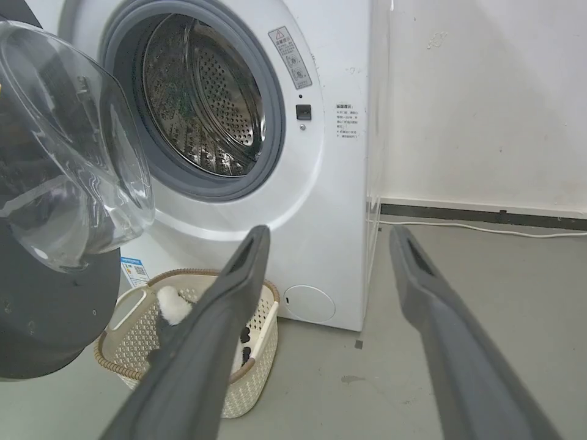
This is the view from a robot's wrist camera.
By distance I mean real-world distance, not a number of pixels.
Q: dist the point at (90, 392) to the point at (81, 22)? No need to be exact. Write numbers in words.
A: sixty-eight centimetres
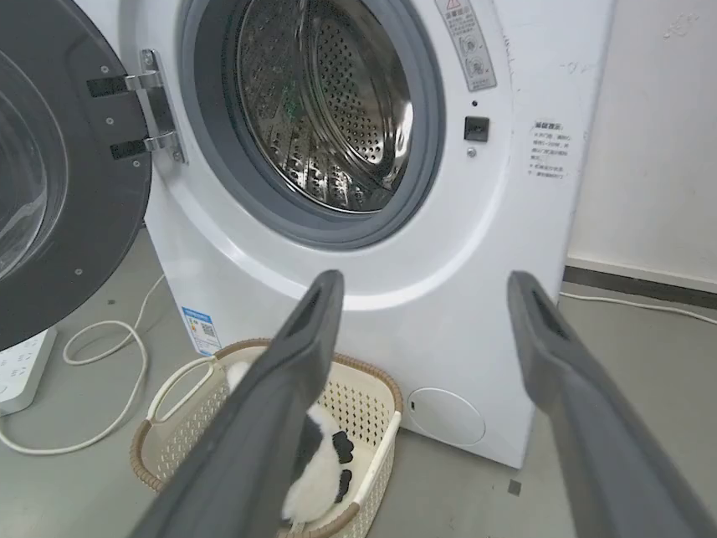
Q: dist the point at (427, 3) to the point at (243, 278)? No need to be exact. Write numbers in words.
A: forty-three centimetres
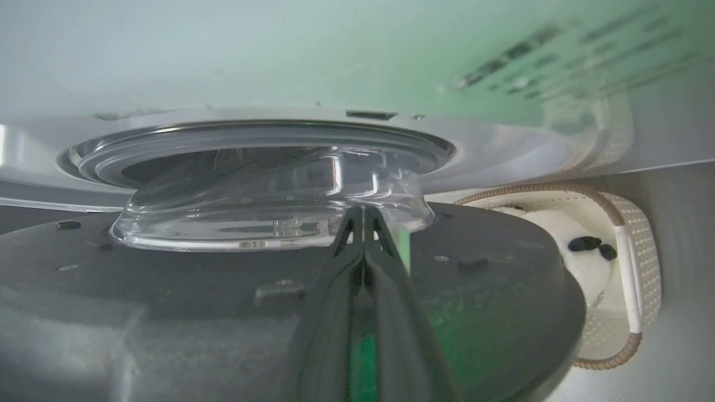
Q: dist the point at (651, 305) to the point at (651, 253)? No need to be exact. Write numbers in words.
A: seven centimetres
